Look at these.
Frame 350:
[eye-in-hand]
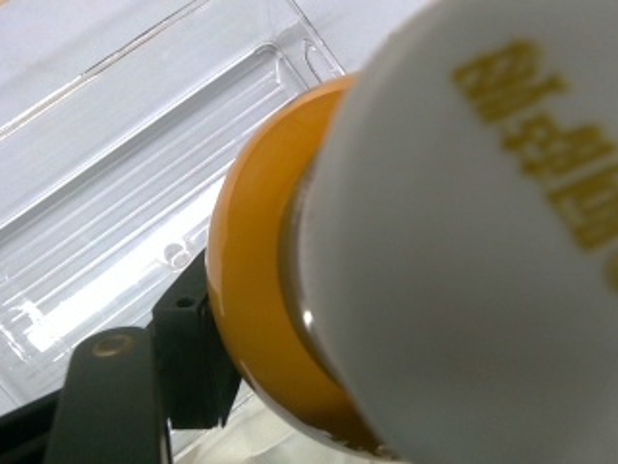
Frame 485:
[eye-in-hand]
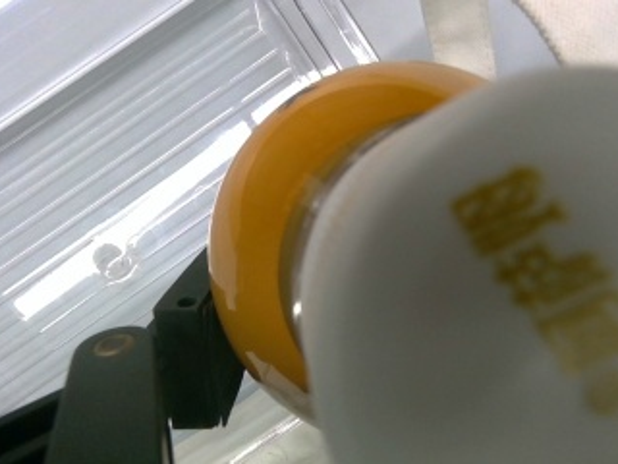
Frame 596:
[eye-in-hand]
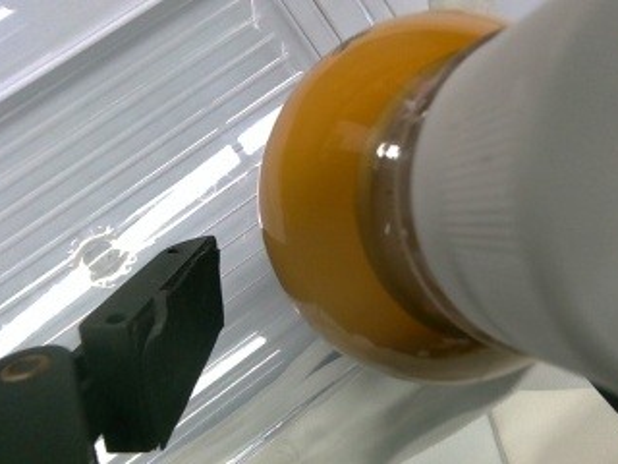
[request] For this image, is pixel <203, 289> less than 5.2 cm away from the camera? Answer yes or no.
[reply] No
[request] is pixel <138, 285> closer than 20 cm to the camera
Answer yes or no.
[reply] Yes
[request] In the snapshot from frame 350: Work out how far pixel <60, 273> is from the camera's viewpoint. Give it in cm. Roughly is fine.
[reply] Around 26 cm
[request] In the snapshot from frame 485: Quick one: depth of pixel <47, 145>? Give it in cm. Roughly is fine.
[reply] Around 19 cm
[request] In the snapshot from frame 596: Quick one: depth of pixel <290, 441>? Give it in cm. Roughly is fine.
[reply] Around 13 cm
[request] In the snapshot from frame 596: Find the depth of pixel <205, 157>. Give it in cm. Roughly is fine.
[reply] Around 19 cm
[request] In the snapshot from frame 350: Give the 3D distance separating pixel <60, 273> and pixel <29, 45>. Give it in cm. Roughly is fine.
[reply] Around 14 cm
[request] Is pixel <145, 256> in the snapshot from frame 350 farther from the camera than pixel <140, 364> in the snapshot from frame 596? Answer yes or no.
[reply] Yes
